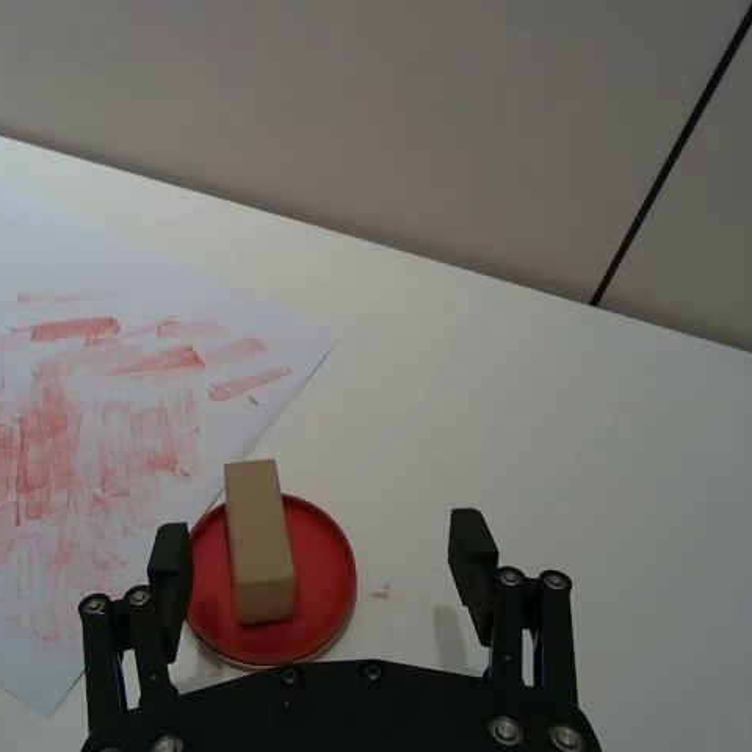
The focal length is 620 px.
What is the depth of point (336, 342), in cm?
32.3
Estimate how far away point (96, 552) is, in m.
0.234
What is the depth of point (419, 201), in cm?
35.9
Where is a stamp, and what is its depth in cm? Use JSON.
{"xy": [256, 538], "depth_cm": 20.4}
